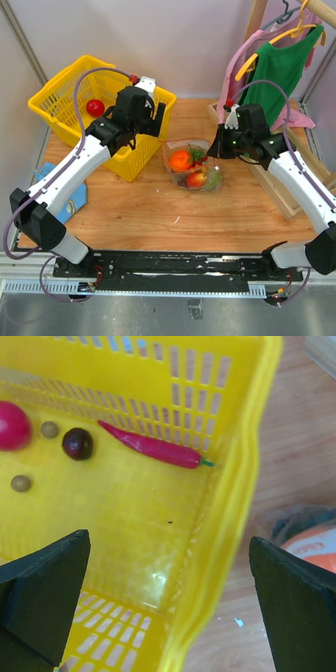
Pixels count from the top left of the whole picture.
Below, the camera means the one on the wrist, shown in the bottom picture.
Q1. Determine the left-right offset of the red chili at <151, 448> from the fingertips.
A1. 32 millimetres left

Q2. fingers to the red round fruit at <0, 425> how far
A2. 384 millimetres

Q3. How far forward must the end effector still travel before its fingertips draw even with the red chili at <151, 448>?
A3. 250 millimetres

